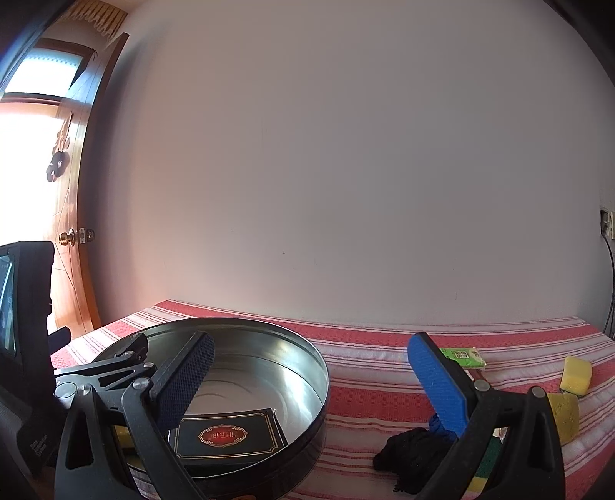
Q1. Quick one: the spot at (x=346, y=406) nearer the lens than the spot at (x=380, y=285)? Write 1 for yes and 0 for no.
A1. 1

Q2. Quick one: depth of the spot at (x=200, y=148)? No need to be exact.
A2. 48 centimeters

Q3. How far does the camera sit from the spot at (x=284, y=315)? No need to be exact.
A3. 51 centimeters

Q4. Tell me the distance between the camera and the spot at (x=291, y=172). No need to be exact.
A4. 44 centimeters

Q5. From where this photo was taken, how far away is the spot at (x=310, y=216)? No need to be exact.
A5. 45 centimeters

